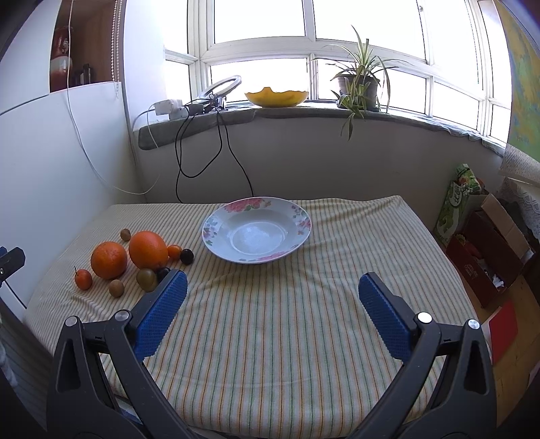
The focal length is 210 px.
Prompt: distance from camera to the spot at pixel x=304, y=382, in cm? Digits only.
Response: 15.0

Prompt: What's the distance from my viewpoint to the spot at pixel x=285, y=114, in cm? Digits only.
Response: 52.7

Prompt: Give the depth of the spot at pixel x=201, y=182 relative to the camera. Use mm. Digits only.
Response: 647

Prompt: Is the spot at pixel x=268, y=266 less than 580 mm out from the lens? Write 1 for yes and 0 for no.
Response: 1

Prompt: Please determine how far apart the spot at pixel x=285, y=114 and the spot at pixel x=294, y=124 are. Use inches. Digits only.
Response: 1.5

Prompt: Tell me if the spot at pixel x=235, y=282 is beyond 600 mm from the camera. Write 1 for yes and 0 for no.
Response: 0

